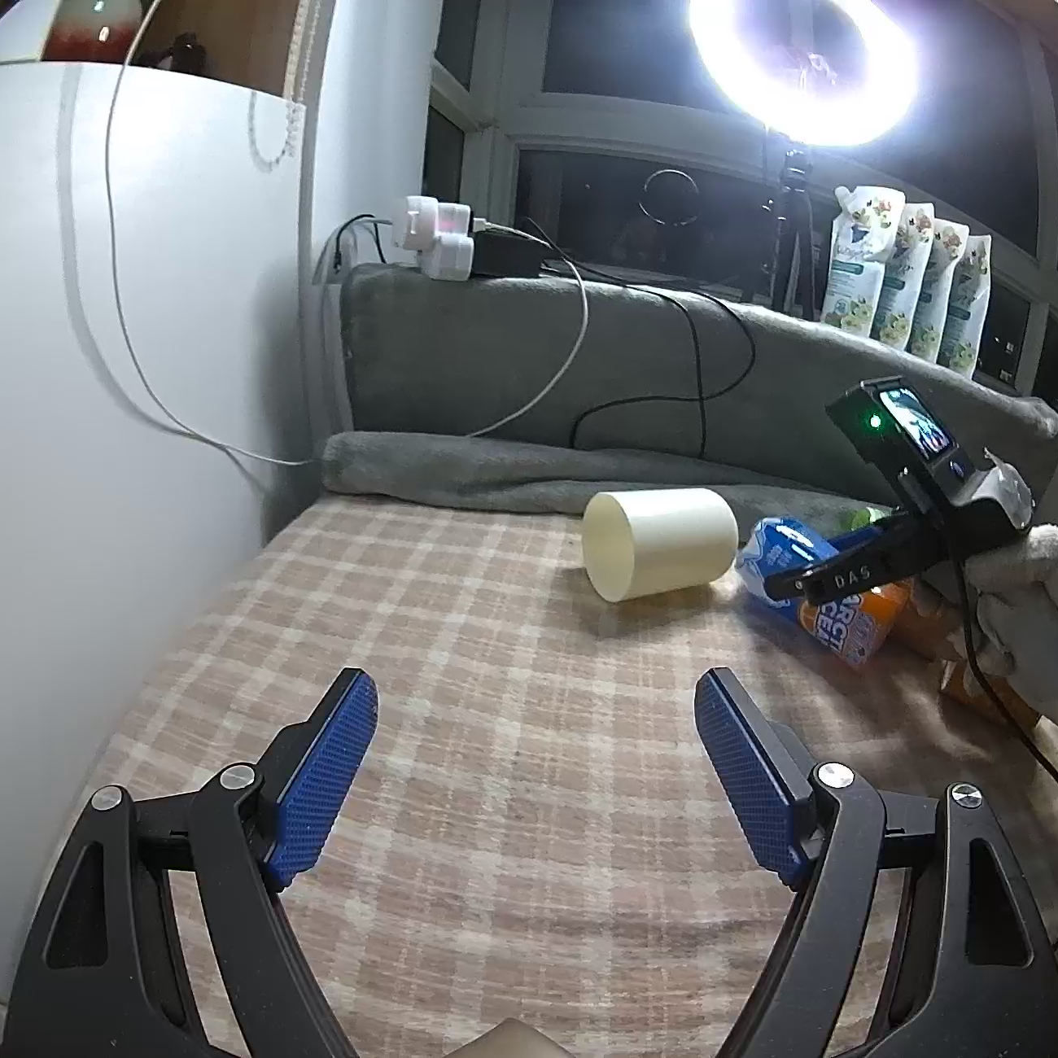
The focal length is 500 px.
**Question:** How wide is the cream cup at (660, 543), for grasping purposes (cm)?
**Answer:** 7

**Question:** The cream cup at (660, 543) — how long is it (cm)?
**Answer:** 12

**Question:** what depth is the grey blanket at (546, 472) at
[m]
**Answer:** 0.44

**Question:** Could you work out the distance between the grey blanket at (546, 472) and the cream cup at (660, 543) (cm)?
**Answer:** 15

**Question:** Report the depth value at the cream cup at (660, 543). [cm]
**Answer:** 32

